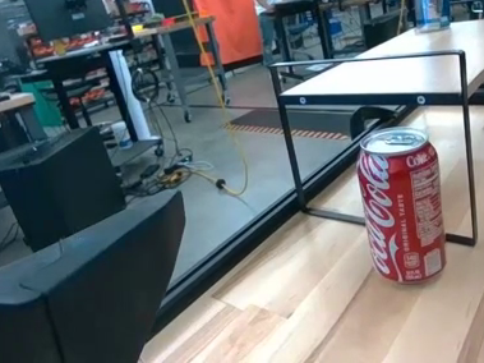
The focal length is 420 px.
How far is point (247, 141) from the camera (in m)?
3.514
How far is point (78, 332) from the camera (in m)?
0.064
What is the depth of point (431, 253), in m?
0.335
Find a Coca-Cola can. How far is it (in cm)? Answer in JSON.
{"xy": [399, 175], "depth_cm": 31.0}
